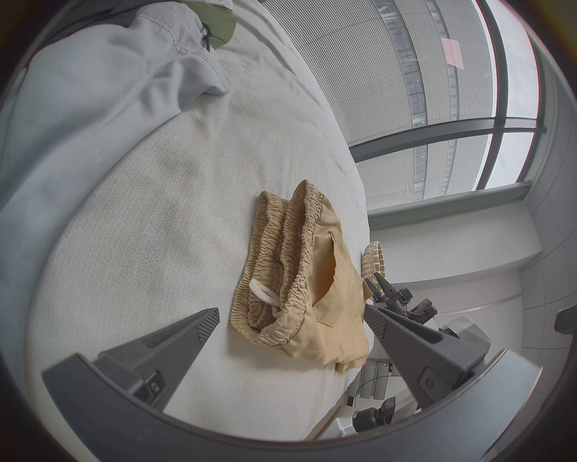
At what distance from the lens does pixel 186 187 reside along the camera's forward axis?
0.317ft

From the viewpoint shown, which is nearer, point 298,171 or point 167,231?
point 167,231

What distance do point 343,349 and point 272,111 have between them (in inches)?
16.30

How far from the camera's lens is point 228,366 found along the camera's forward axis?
9.4cm

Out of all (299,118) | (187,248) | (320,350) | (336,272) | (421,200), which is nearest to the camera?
(187,248)

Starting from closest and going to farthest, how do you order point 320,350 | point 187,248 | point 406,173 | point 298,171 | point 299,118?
point 187,248 < point 320,350 < point 298,171 < point 299,118 < point 406,173

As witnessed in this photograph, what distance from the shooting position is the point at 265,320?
0.353ft

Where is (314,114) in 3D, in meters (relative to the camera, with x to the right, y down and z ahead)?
(0.079, -0.342, 0.386)

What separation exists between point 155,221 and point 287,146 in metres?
0.21

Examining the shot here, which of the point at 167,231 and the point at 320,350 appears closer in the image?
the point at 167,231

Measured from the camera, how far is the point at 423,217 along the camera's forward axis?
59.57 inches

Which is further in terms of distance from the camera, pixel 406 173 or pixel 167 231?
pixel 406 173

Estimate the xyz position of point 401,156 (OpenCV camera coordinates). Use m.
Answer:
(1.021, -0.672, 1.120)

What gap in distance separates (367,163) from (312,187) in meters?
1.43

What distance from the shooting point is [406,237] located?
5.451 feet

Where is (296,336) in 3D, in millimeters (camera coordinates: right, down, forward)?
(6, 80, 106)

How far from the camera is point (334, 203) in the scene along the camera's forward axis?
38.6cm

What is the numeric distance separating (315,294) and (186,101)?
0.753 feet

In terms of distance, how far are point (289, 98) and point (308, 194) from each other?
0.26m

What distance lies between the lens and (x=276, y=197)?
0.16 m

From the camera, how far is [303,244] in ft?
0.44

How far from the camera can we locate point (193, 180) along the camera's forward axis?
10.3 centimetres

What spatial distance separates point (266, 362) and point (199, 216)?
15.1 cm
